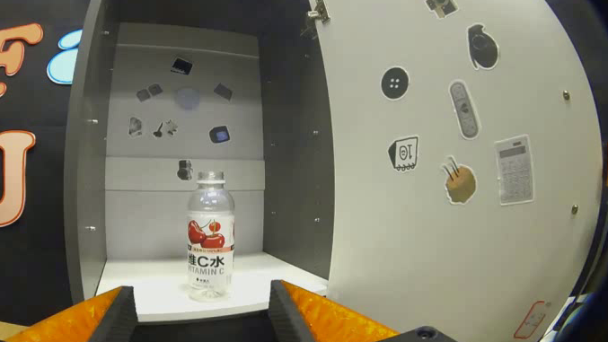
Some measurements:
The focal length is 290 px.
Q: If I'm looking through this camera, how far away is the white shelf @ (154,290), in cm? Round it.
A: Approx. 35 cm.
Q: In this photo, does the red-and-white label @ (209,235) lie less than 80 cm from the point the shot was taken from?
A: Yes.
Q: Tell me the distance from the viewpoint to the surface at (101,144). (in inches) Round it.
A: Approx. 16 in.
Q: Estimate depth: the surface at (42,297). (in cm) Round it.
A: Approx. 47 cm.
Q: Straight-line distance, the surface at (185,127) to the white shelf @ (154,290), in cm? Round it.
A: Approx. 40 cm.
